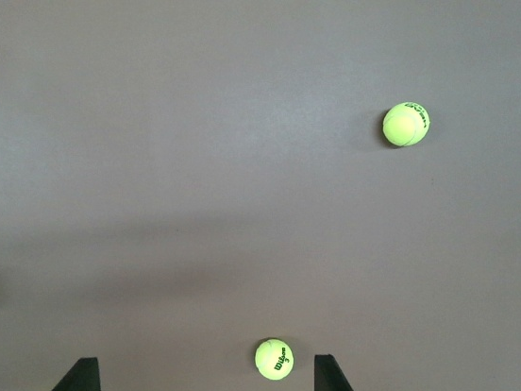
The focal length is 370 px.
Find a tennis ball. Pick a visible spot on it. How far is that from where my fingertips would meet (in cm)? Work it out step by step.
Where the fingertips would meet: at (207, 361), depth ≈ 16.4 cm
Tennis ball: at (406, 123), depth ≈ 56.1 cm
Ahead = object depth - fingertip depth = 56.1 - 16.4 = 39.7 cm
Right of the fingertips ≈ 28.1 cm
Down from the fingertips ≈ -22.2 cm
Distance = √(ahead² + right² + down²) = √(39.7² + 28.1² + (-22.2)²) = 53.5 cm
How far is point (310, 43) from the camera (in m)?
0.589
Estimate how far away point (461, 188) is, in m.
0.624
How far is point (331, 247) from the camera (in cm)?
65.2
